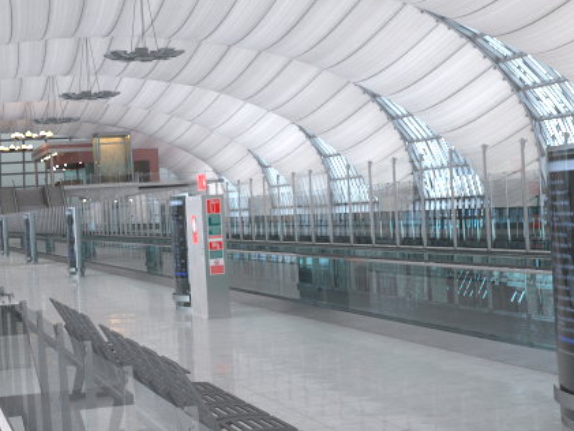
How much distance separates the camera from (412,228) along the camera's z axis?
683 inches

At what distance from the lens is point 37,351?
273 inches

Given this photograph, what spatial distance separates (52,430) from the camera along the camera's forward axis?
21.0ft

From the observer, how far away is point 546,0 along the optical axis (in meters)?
51.7

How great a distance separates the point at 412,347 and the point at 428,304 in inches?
21.1

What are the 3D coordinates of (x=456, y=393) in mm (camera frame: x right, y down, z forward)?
(1359, 1432, 9772)

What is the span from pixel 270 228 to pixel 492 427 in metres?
15.9

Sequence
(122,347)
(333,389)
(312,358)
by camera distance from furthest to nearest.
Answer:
(312,358) > (333,389) > (122,347)

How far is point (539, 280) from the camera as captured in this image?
35.7ft

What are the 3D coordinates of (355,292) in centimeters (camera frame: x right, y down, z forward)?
(86, 98, 1537)

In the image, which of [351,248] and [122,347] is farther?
[351,248]

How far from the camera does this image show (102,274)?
108 feet

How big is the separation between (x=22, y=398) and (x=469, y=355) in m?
5.33

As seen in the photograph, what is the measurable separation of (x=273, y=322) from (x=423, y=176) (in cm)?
291

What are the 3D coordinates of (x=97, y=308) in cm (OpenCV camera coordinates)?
(-328, 162, 2084)

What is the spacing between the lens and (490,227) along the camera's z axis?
15041 millimetres

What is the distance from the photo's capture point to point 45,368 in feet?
21.5

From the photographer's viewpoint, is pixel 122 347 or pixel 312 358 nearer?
pixel 122 347

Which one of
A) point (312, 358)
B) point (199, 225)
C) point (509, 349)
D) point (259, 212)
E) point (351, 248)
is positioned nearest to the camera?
point (509, 349)

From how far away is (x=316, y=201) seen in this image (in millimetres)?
21273

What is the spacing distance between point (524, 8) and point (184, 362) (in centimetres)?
4264

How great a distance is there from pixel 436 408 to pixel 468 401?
1.14 feet
